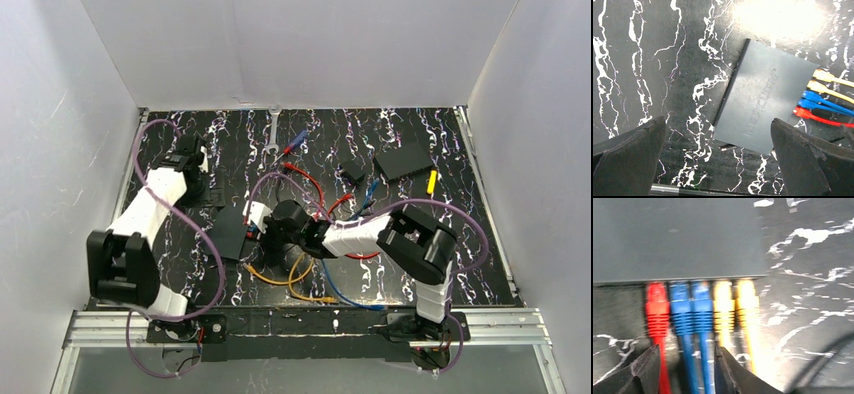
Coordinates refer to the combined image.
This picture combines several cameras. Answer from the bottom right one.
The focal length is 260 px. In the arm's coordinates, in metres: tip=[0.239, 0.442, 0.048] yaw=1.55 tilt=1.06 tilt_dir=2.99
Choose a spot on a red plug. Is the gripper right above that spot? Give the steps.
Red plug: at (656, 310)
Going straight down, the gripper lands at: (680, 353)
Error right in the picture ≈ -0.018 m
Error up in the picture ≈ 0.026 m
Picture right, in the arm's axes = (cos(yaw), sin(yaw)) = (cos(1.55), sin(1.55)) = (0.021, 1.000)
Picture up, in the arm's axes = (-sin(yaw), cos(yaw)) = (-1.000, 0.021)
Move = error right * picture right + error up * picture up = -0.018 * (0.021, 1.000) + 0.026 * (-1.000, 0.021) = (-0.026, -0.017) m
Goal = tip + move = (0.239, 0.442) + (-0.026, -0.017) = (0.213, 0.425) m
Distance to move = sqrt((-0.026)^2 + (-0.017)^2) = 0.031 m
Lined up (within 0.02 m)? 0.031 >= 0.02, so no
